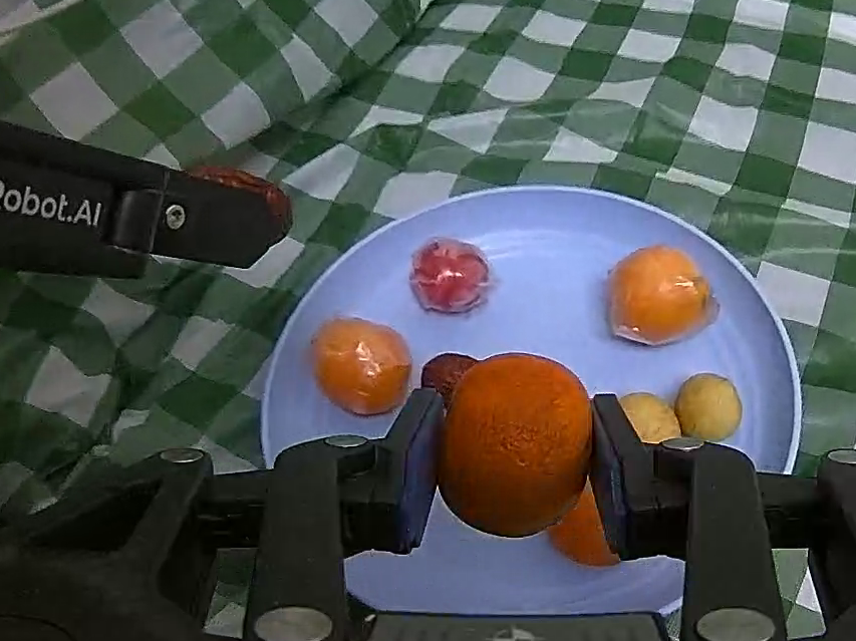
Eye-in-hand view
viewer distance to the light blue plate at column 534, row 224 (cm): 33.5
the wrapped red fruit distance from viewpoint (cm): 30.5
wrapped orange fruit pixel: column 659, row 302
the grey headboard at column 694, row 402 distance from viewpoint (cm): not in this picture
